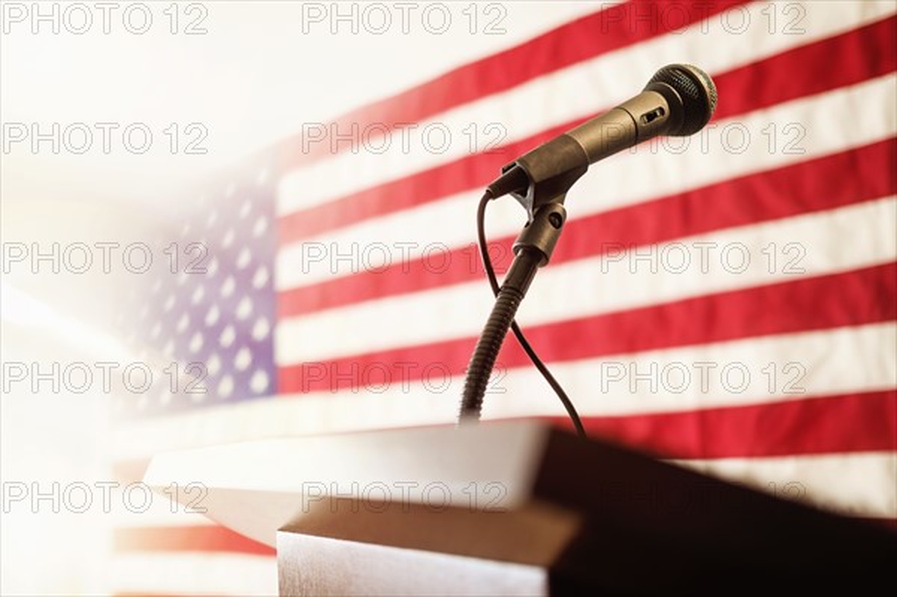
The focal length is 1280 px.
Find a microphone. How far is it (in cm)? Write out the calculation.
Position in the image: (612, 133)
Endpoints: (492, 196), (710, 80)
Size in pixels = √((710 - 492)² + (196 - 80)²) = 247 px
Real size ≈ 19.2 cm
Distance = focal length · real size / size in pixels = 1280 · 19.2 / 247 = 99.5 cm
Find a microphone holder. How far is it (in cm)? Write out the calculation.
Position in the image: (512, 298)
Endpoints: (458, 421), (565, 193)
Size in pixels = √((565 - 458)² + (421 - 193)²) = 252 px
Real size ≈ 17.6 cm
Distance = focal length · real size / size in pixels = 1280 · 17.6 / 252 = 89.4 cm
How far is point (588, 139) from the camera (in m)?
0.965
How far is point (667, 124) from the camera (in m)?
1.051
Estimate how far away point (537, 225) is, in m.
0.930
